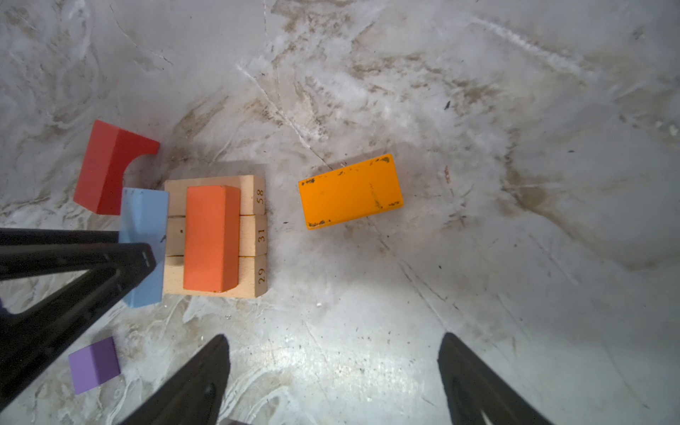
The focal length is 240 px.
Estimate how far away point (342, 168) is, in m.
0.14
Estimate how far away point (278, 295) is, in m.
0.16
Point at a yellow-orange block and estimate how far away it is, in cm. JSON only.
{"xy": [350, 191], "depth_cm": 13.7}
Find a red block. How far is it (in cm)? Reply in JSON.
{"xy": [106, 166], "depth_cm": 16.9}
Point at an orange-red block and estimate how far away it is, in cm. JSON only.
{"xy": [212, 239], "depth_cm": 14.4}
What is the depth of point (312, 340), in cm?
15.4
